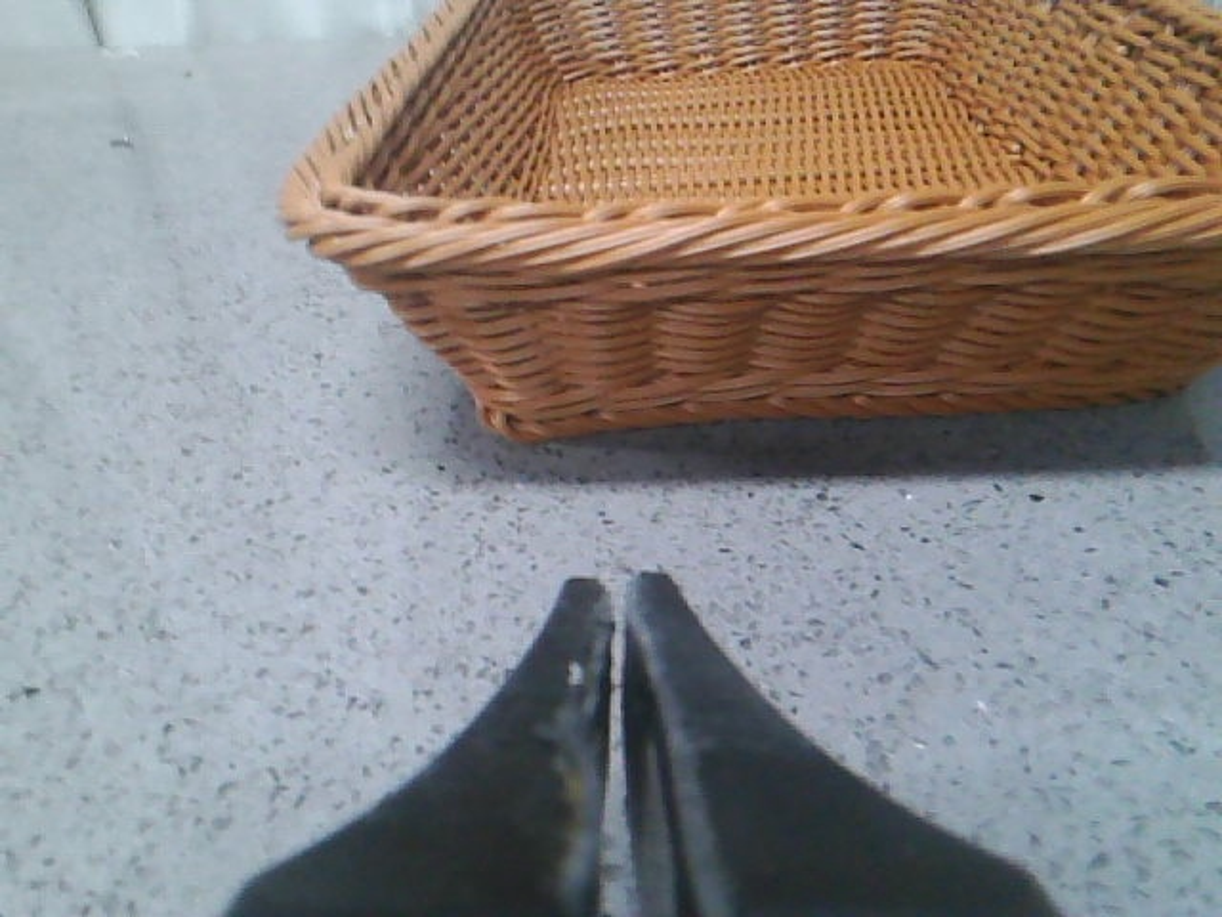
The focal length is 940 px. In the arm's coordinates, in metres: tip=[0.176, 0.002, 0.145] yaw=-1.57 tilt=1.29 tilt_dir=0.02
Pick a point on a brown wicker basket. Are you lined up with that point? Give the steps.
Brown wicker basket: at (646, 211)
Where the gripper would land if it went straight down: (613, 878)
Error right in the image ≈ 0.007 m
Error up in the image ≈ 0.092 m
Image right, in the arm's axes = (cos(yaw), sin(yaw)) = (cos(-1.57), sin(-1.57)) = (0.001, -1.000)
Image up, in the arm's axes = (-sin(yaw), cos(yaw)) = (1.000, 0.001)
Move = error right × image right + error up × image up = 0.007 × (0.001, -1.000) + 0.092 × (1.000, 0.001) = (0.092, -0.007) m
Target = tip + move = (0.176, 0.002) + (0.092, -0.007) = (0.268, -0.005) m
Distance to move = √(0.092² + (-0.007)²) = 0.092 m
Lined up (within 0.02 m)? 0.092 ≥ 0.02, so no
